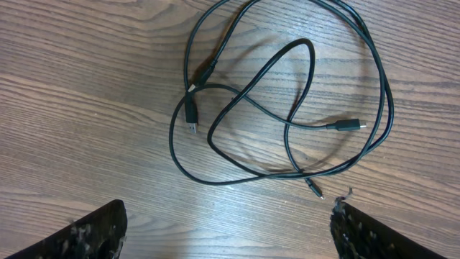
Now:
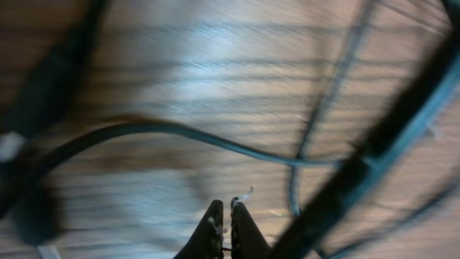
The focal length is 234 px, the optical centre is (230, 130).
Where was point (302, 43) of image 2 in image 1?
[297, 65]
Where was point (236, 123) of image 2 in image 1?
[263, 96]
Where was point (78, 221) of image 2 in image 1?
[202, 122]
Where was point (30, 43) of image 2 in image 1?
[201, 62]
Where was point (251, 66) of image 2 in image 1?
[272, 73]
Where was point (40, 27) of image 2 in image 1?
[204, 57]
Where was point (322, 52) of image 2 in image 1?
[308, 70]
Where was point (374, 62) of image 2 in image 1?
[341, 76]
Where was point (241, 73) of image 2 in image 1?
[267, 76]
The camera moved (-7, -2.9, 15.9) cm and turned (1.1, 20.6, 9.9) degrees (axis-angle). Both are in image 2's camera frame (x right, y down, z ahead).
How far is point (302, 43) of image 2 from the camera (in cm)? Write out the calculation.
Match in image 1: (297, 65)
Lens distortion: small
With the camera's turn undone = (297, 65) rotated by (-1.1, -20.6, -9.9) degrees = (200, 69)
Shift in x = 200 - 302 = -102 px
Pixels from centre = 200 - 230 = -30 px
Depth = (focal length * move right - pixels from centre * move ahead) / shift = (234 * (-7) - (-30) * 15.9) / (-102) = (-1638 - (-477)) / (-102) = -1161 / (-102) = 11.4 cm
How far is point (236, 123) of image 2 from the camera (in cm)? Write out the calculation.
Match in image 1: (263, 96)
Lens distortion: small
With the camera's turn undone = (263, 96) rotated by (-1.1, -20.6, -9.9) degrees = (172, 102)
Shift in x = 172 - 236 = -64 px
Pixels from centre = 172 - 230 = -58 px
Depth = (focal length * move right - pixels from centre * move ahead) / shift = (234 * (-7) - (-58) * 15.9) / (-64) = (-1638 - (-922.2)) / (-64) = -715.8 / (-64) = 11.2 cm
